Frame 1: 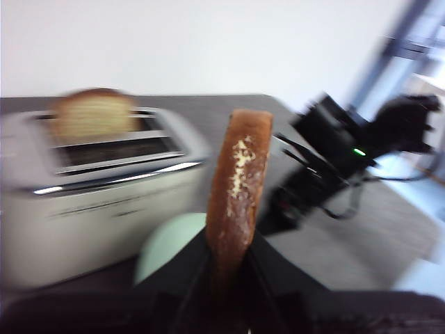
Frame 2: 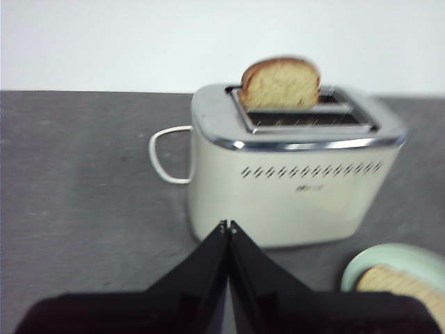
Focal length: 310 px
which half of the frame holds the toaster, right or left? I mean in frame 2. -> right
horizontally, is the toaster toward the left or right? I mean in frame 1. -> left
